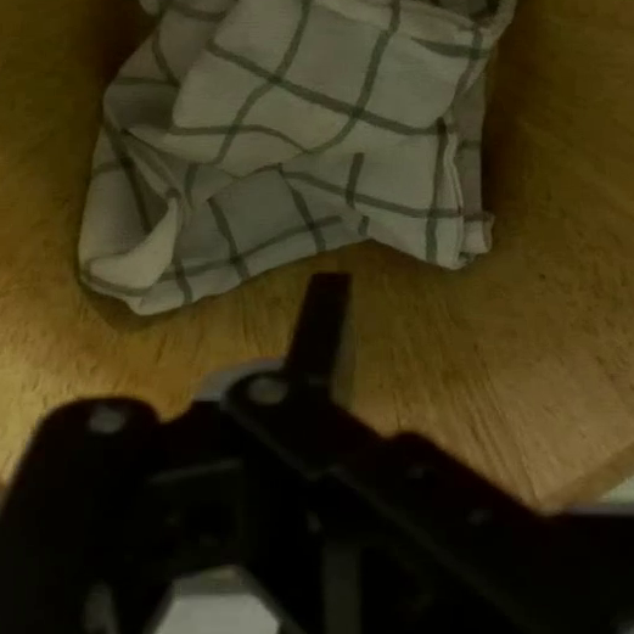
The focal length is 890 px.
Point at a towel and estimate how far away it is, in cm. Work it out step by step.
Pixel: (293, 106)
Endpoints: (119, 71), (483, 111)
Apparent size = sqrt((483 - 119)**2 + (111 - 71)**2) = 366 px
True size ~ 15.0 cm
Depth = focal length * true size / apparent size = 890 * 15.0 / 366 = 36.5 cm
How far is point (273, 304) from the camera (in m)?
0.40
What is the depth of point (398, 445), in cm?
9.7
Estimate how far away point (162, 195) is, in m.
0.34
